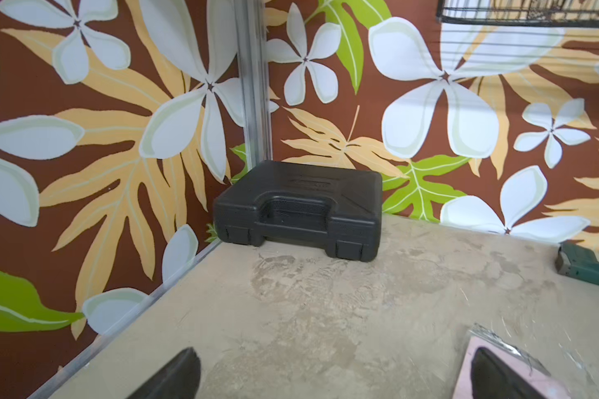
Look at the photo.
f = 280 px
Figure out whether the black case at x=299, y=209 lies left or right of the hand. left
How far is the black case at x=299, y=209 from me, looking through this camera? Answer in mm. 382 mm
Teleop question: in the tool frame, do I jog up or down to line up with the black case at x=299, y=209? down
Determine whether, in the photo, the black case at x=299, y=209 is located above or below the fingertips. above
